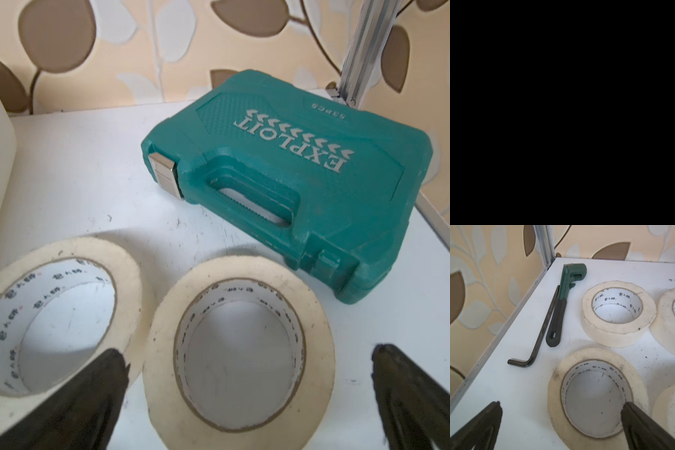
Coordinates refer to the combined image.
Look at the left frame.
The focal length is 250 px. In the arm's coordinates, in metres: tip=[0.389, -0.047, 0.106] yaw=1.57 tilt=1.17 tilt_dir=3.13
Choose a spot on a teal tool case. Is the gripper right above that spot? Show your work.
Teal tool case: pixel (288, 172)
Going straight down, the gripper lands at: (240, 401)
Offset right in the image: about 0.038 m
Offset up in the image: about 0.148 m
Image right, in the arm's axes = (cos(yaw), sin(yaw)) = (cos(1.57), sin(1.57)) = (0.001, 1.000)
Image up, in the arm's axes = (-sin(yaw), cos(yaw)) = (-1.000, 0.001)
Move = offset right * image right + offset up * image up = 0.038 * (0.001, 1.000) + 0.148 * (-1.000, 0.001) = (-0.148, 0.038) m
New position = tip + move = (0.389, -0.047) + (-0.148, 0.038) = (0.241, -0.009) m
Length of the move = sqrt((-0.148)^2 + 0.038^2) = 0.153 m
Lined up (within 0.02 m)? 0.153 >= 0.02, so no
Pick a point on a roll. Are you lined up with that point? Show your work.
Roll: pixel (317, 323)
Going straight down, the gripper lands at: (240, 401)
Offset right in the image: about 0.047 m
Offset up in the image: about 0.035 m
Image right, in the arm's axes = (cos(yaw), sin(yaw)) = (cos(1.57), sin(1.57)) = (0.001, 1.000)
Image up, in the arm's axes = (-sin(yaw), cos(yaw)) = (-1.000, 0.001)
Move = offset right * image right + offset up * image up = 0.047 * (0.001, 1.000) + 0.035 * (-1.000, 0.001) = (-0.035, 0.047) m
New position = tip + move = (0.389, -0.047) + (-0.035, 0.047) = (0.354, 0.000) m
Length of the move = sqrt((-0.035)^2 + 0.047^2) = 0.059 m
Lined up (within 0.02 m)? 0.059 >= 0.02, so no
